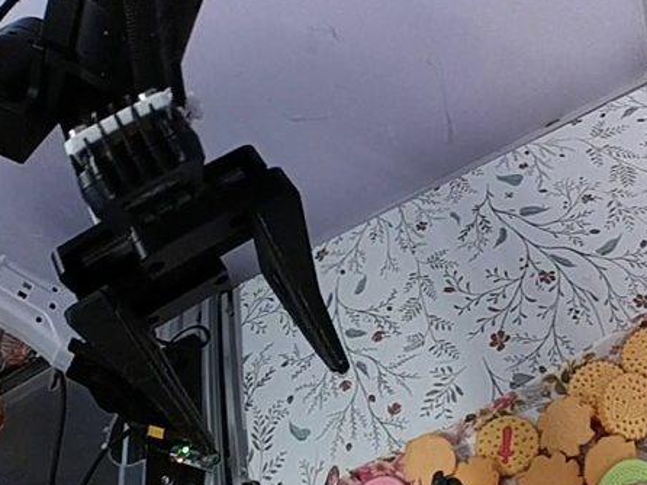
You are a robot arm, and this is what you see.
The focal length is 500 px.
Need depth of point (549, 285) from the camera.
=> Depth: 40.3 centimetres.
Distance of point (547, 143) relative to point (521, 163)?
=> My estimate is 4.5 centimetres.
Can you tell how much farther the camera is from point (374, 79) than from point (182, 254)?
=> Approximately 35.8 centimetres.
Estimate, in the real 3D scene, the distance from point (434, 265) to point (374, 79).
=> ~22.9 centimetres
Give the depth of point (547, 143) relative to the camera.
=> It's roughly 53.2 centimetres from the lens.
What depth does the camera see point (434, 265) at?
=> 48.7 centimetres.
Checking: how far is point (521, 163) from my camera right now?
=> Estimated at 52.9 centimetres.
